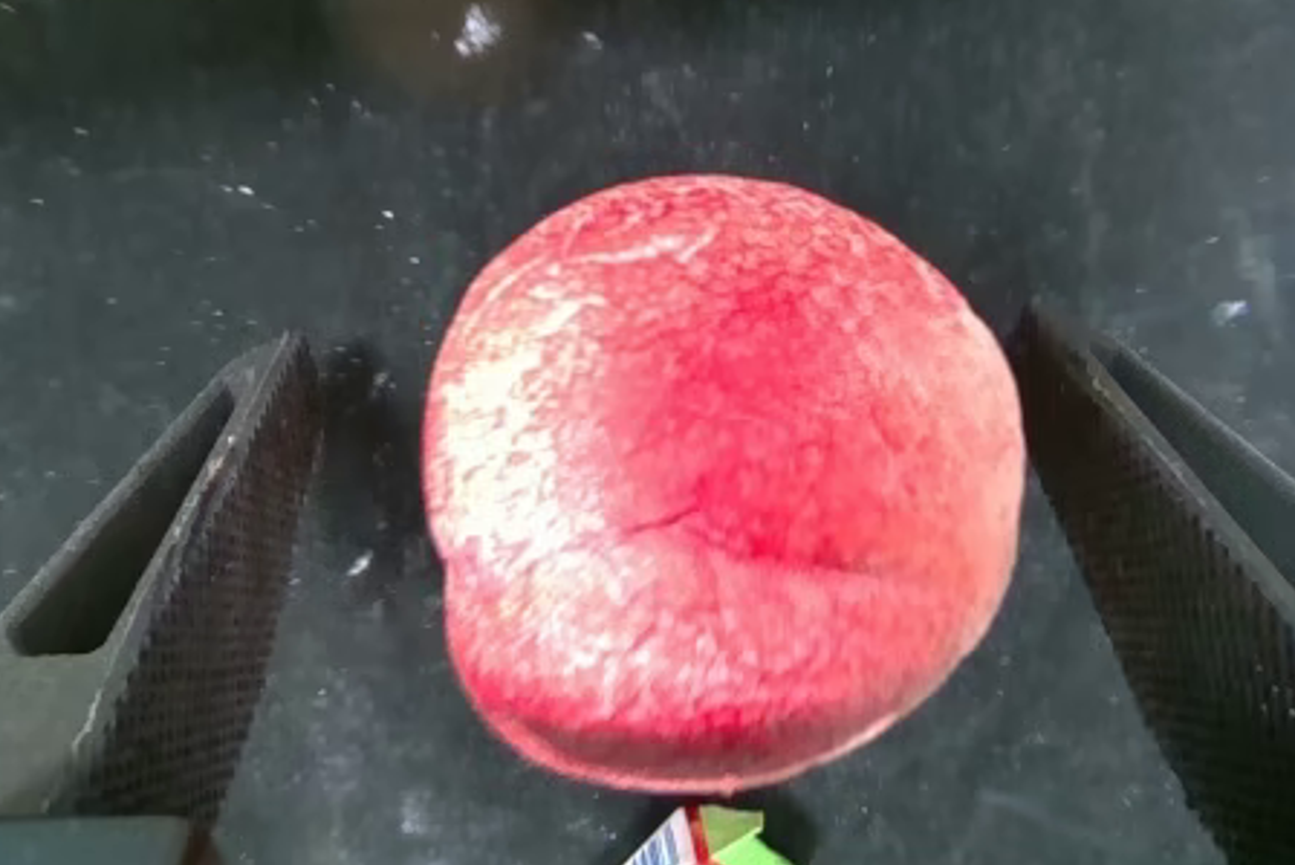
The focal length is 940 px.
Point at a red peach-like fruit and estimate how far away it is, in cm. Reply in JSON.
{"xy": [724, 470], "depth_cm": 7.7}
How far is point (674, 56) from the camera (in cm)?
13.1
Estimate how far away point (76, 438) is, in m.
0.136
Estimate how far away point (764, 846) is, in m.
0.159
